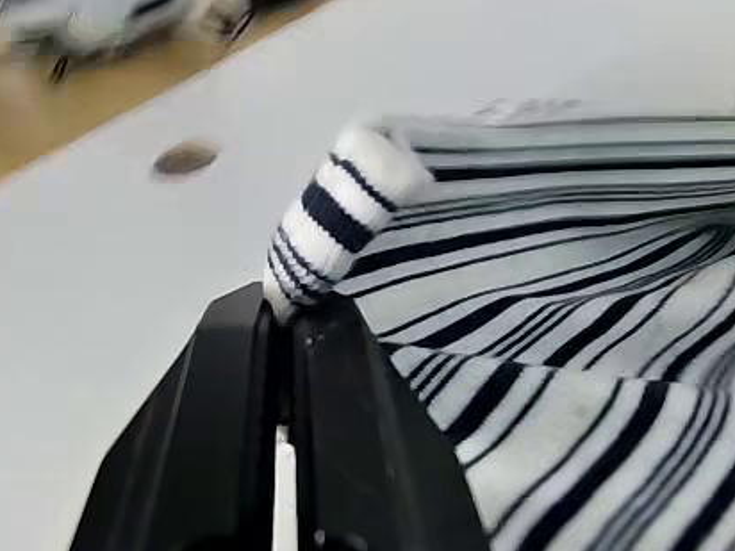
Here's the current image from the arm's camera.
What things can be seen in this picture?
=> I can see a black gripper, a striped black and white cloth, a white table surface with a brownish oval spot, and some blurry things in the top left corner.
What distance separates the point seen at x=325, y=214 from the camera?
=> 74 millimeters
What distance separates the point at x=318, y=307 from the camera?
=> 78 millimeters
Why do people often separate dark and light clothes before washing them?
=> They do it so that dye from the dark clothes doesn't stain the light ones.
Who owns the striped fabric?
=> The photo can't tell me who owns it.
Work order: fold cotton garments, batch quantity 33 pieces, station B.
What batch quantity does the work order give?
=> 33 pieces
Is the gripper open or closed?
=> It is closed on a fold of the striped cloth.
